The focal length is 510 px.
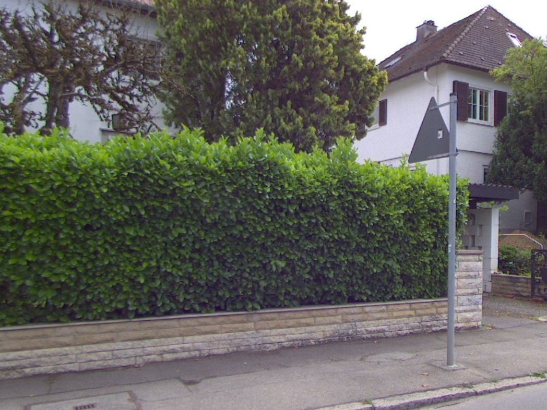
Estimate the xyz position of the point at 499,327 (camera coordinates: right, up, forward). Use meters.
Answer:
(3.40, -1.77, 7.39)

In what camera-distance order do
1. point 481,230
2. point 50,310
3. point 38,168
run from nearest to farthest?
point 38,168 → point 50,310 → point 481,230

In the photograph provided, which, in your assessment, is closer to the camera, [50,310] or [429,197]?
[50,310]

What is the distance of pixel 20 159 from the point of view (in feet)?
16.0

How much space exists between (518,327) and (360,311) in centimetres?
272

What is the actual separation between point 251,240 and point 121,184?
5.08 ft

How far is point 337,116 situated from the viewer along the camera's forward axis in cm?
1066

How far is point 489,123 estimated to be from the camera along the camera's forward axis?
18.8 m

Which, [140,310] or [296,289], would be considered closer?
[140,310]

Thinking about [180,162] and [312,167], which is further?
[312,167]

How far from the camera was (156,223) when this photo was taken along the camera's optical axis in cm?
536

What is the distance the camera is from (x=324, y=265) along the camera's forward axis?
6.40 m

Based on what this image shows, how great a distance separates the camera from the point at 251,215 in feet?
19.0

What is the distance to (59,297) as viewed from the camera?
5.19 metres

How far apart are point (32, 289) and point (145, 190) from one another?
1346mm

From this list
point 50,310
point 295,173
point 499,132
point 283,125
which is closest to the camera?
point 50,310

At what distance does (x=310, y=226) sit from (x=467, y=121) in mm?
14322

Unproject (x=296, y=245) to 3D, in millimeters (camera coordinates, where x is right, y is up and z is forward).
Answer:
(281, -469, 6095)

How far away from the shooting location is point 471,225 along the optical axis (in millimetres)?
12335

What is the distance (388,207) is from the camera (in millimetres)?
6585

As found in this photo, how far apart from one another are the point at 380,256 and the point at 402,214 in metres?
0.63

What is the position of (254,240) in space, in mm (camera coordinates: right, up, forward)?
(-200, -395, 5925)

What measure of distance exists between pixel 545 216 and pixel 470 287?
12275 mm
